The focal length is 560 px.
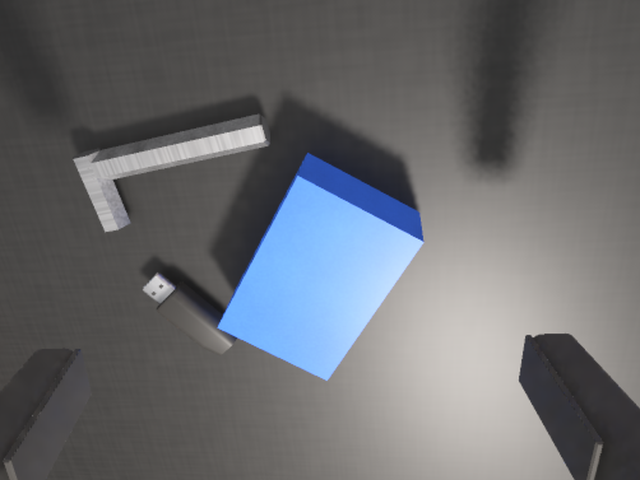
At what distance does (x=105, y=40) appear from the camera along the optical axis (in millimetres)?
138

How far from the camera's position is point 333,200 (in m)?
0.13

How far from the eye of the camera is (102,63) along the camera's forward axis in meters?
0.14

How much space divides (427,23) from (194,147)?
0.205 ft

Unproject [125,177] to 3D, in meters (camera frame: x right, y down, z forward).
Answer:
(-0.053, -0.017, 0.153)

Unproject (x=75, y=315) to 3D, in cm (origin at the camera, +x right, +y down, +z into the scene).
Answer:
(-7.7, 2.4, 17.6)

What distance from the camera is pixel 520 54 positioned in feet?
0.43

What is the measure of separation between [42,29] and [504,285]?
0.449 feet

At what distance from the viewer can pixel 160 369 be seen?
182 mm

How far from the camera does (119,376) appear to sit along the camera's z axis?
0.18 metres

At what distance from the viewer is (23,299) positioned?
175mm

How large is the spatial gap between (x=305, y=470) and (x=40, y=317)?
0.10m

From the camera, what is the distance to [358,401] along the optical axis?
0.587 feet
